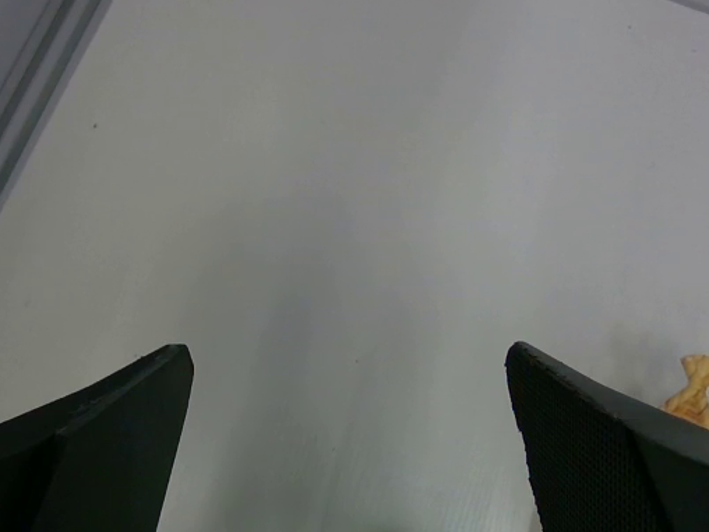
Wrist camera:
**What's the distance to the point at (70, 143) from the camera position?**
15.2 inches.

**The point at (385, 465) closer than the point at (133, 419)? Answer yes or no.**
No.

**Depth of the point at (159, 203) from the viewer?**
15.1 inches.

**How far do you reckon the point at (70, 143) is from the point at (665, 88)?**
18.9 inches.

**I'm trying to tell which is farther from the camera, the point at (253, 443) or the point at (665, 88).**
The point at (665, 88).

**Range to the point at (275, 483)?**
13.4 inches.

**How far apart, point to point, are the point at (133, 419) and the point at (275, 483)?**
10.0 inches.

